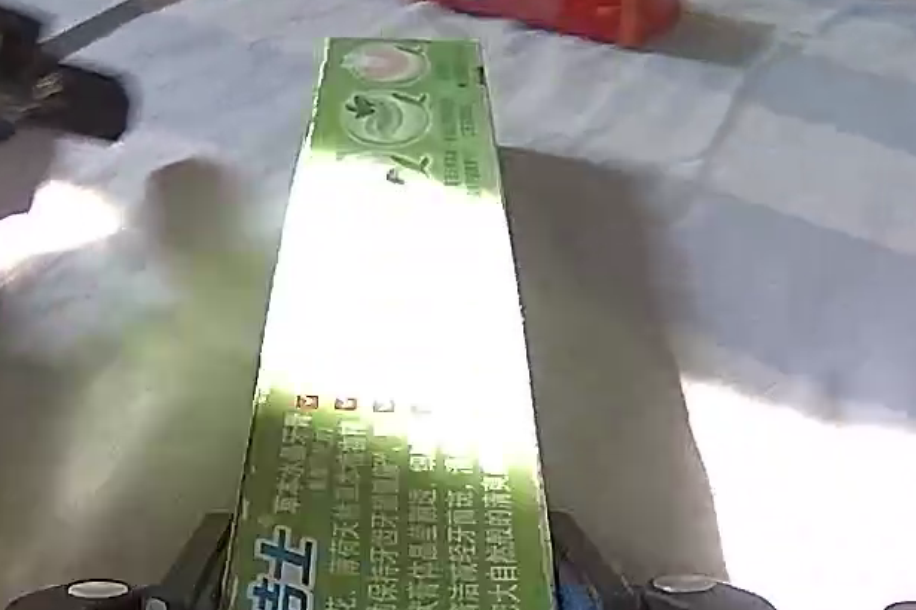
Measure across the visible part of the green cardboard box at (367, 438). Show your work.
Real size ≈ 3.5 cm
Opposite edges: (250, 438), (536, 438)
Apparent size = 536 − 250 = 286 px
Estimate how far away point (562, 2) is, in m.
0.354
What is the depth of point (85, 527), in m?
0.173
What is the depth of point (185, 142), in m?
0.290
